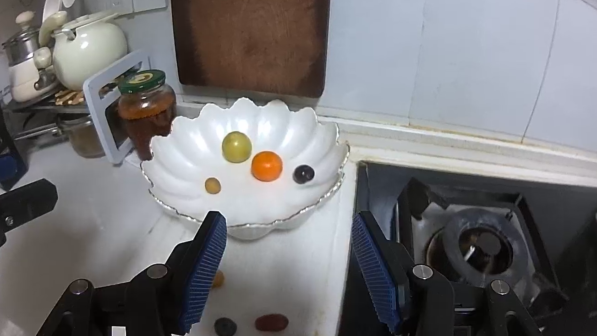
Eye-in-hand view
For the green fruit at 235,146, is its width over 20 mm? Yes
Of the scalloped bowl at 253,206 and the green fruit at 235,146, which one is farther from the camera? Farther: the green fruit
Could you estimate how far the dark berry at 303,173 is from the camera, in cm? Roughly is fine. Close to 39 cm.
